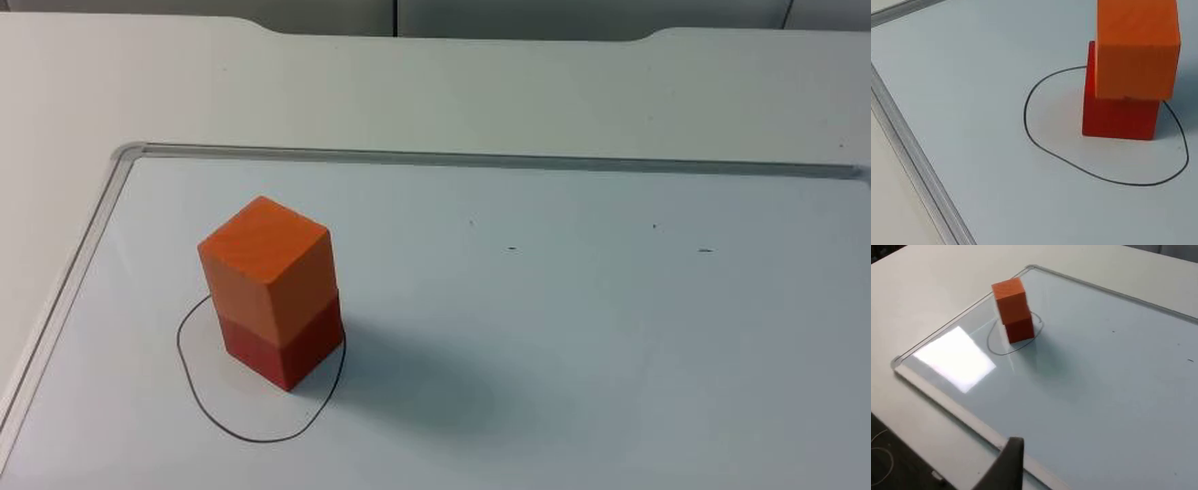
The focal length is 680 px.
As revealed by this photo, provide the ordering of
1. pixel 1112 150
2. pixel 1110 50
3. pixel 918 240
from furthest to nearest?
1. pixel 1112 150
2. pixel 918 240
3. pixel 1110 50

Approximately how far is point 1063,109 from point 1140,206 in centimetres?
10.0

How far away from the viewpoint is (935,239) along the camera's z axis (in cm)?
44.4

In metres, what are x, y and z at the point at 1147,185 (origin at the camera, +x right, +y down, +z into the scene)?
(0.077, 0.042, 0.462)

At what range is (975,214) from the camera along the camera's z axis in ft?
1.486

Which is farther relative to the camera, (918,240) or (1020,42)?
(1020,42)

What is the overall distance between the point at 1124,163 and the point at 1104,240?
64 millimetres

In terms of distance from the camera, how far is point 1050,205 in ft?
1.495

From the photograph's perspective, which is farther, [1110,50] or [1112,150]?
[1112,150]

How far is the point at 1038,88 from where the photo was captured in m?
0.525

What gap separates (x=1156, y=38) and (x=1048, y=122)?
0.124 metres

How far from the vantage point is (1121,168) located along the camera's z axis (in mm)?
473

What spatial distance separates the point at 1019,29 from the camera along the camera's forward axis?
1.879 ft

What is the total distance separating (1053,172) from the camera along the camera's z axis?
0.473m

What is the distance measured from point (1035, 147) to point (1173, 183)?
0.325ft

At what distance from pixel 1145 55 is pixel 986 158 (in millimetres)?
140

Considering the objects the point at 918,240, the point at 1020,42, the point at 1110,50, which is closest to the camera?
the point at 1110,50

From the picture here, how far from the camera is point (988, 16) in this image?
23.04 inches

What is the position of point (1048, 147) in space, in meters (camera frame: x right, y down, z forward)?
(0.010, 0.018, 0.488)

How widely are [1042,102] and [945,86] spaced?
79 mm

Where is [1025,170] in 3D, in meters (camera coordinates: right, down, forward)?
(-0.007, 0.034, 0.475)

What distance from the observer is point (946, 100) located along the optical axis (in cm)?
52.2
